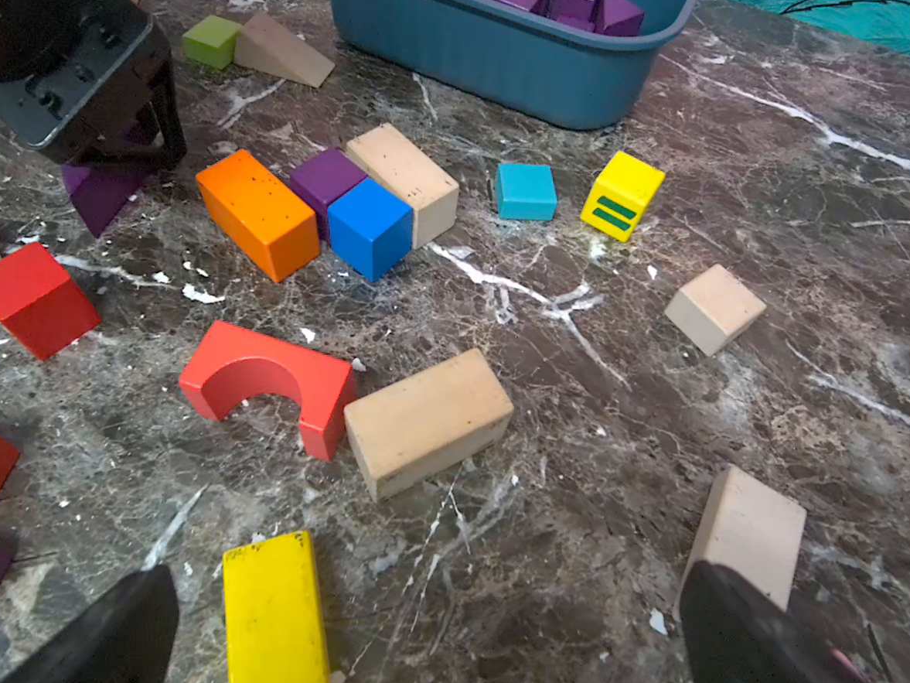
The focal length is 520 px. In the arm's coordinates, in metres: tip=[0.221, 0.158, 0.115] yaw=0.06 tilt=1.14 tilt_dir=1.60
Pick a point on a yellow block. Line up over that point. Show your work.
Yellow block: at (274, 619)
Where the gripper would land: (400, 668)
Error right in the picture ~ -0.042 m
Error up in the picture ~ 0.011 m
Picture right, in the arm's axes = (cos(yaw), sin(yaw)) = (cos(0.06), sin(0.06)) = (0.998, 0.060)
Picture up, in the arm's axes = (-sin(yaw), cos(yaw)) = (-0.060, 0.998)
Move = error right * picture right + error up * picture up = -0.042 * (0.998, 0.060) + 0.011 * (-0.060, 0.998) = (-0.043, 0.008) m
New position = tip + move = (0.221, 0.158) + (-0.043, 0.008) = (0.178, 0.166) m
Length of the move = sqrt((-0.043)**2 + 0.008**2) = 0.044 m
Lined up before moving (within 0.02 m)? 0.044 >= 0.02, so no
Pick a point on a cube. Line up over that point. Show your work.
Cube: at (27, 290)
Where the gripper would land: (400, 668)
Error right in the picture ~ -0.160 m
Error up in the picture ~ 0.117 m
Picture right, in the arm's axes = (cos(yaw), sin(yaw)) = (cos(0.06), sin(0.06)) = (0.998, 0.060)
Picture up, in the arm's axes = (-sin(yaw), cos(yaw)) = (-0.060, 0.998)
Move = error right * picture right + error up * picture up = -0.160 * (0.998, 0.060) + 0.117 * (-0.060, 0.998) = (-0.167, 0.107) m
New position = tip + move = (0.221, 0.158) + (-0.167, 0.107) = (0.054, 0.265) m
Length of the move = sqrt((-0.167)**2 + 0.107**2) = 0.198 m
Lined up before moving (within 0.02 m)? 0.198 >= 0.02, so no
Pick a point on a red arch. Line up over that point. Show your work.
Red arch: at (243, 363)
Where the gripper would land: (400, 668)
Error right in the picture ~ -0.067 m
Error up in the picture ~ 0.090 m
Picture right, in the arm's axes = (cos(yaw), sin(yaw)) = (cos(0.06), sin(0.06)) = (0.998, 0.060)
Picture up, in the arm's axes = (-sin(yaw), cos(yaw)) = (-0.060, 0.998)
Move = error right * picture right + error up * picture up = -0.067 * (0.998, 0.060) + 0.090 * (-0.060, 0.998) = (-0.072, 0.086) m
New position = tip + move = (0.221, 0.158) + (-0.072, 0.086) = (0.149, 0.244) m
Length of the move = sqrt((-0.072)**2 + 0.086**2) = 0.112 m
Lined up before moving (within 0.02 m)? 0.112 >= 0.02, so no
